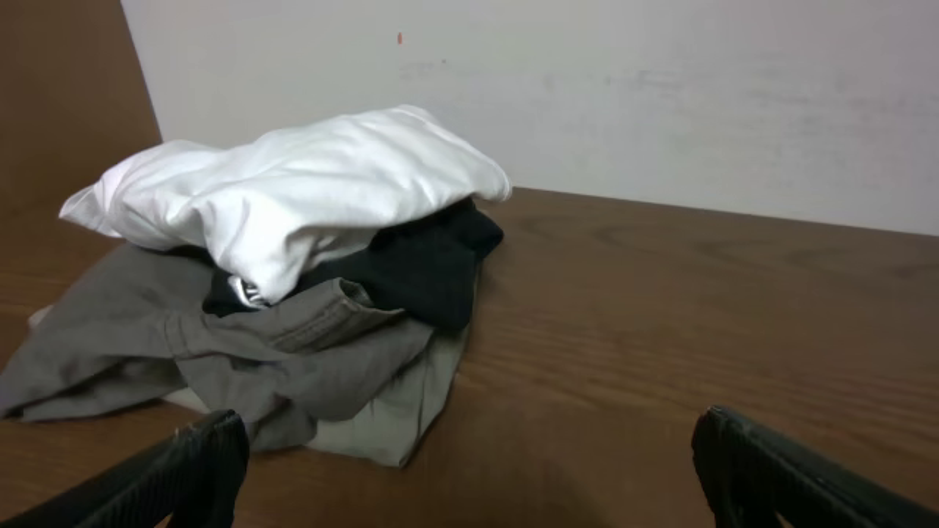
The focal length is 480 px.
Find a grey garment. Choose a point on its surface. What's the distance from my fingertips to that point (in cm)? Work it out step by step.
Where the fingertips would meet: at (467, 433), depth ~ 9.5 cm
Grey garment: at (291, 364), depth ~ 24.4 cm
Ahead = object depth - fingertip depth = 24.4 - 9.5 = 14.9 cm
Right of the fingertips ~ -9.2 cm
Down from the fingertips ~ 1.8 cm
Distance = sqrt(ahead**2 + right**2 + down**2) = sqrt(14.9**2 + (-9.2)**2 + 1.8**2) = 17.6 cm
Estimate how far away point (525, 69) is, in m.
0.549
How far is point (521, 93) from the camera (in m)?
0.564
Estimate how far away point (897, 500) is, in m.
0.059
